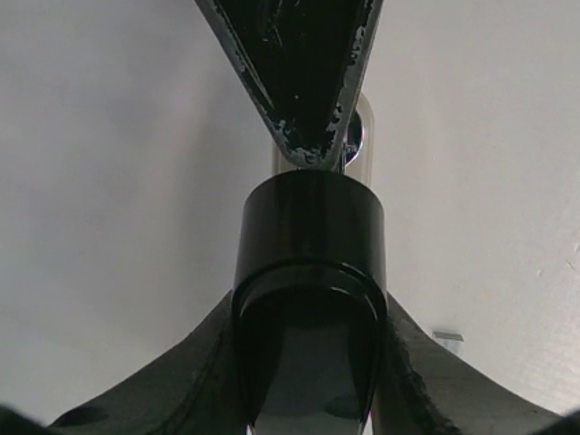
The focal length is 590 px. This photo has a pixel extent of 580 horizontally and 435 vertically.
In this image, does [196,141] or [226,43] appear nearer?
[226,43]

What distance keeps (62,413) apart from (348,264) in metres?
0.252

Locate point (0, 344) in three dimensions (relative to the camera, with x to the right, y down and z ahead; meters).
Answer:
(-0.145, 0.064, 0.301)

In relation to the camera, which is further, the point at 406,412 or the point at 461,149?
the point at 461,149

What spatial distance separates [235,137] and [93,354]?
0.129 m

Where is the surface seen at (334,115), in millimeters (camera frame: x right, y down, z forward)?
(10, -23, 137)

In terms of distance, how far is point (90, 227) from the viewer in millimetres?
288

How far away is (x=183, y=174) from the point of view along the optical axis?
0.278 metres

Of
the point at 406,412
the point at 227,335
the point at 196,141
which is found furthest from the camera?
the point at 196,141

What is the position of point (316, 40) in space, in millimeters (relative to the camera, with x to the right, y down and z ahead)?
(6, -39, 130)

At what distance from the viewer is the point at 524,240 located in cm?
25.8

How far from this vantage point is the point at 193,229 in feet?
0.919

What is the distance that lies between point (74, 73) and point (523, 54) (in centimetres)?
20.3

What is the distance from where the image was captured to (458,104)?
10.10 inches

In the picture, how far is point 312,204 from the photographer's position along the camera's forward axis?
108 millimetres

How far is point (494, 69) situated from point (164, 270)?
0.176m

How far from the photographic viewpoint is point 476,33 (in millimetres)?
252

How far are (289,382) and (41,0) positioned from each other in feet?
0.803

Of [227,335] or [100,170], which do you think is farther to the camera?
[100,170]

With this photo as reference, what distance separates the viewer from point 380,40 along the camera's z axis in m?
0.259

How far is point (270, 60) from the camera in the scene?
0.134m

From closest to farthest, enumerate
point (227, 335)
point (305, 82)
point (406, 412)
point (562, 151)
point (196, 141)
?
1. point (406, 412)
2. point (227, 335)
3. point (305, 82)
4. point (562, 151)
5. point (196, 141)

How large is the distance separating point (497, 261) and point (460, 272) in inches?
0.67
